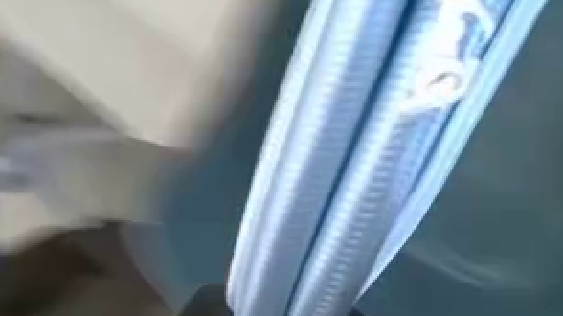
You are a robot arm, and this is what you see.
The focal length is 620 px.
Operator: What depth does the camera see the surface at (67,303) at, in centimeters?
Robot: Roughly 82.1 cm.
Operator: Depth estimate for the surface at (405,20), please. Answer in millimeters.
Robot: Roughly 70 mm from the viewpoint.
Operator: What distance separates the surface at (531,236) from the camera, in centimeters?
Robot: Depth: 30.5 cm.
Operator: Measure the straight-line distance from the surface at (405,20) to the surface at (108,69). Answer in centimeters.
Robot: Approximately 29.2 cm.
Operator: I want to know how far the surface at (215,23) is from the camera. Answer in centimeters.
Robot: I'd estimate 33.7 cm.
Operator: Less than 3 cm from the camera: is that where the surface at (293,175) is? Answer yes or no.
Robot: No.
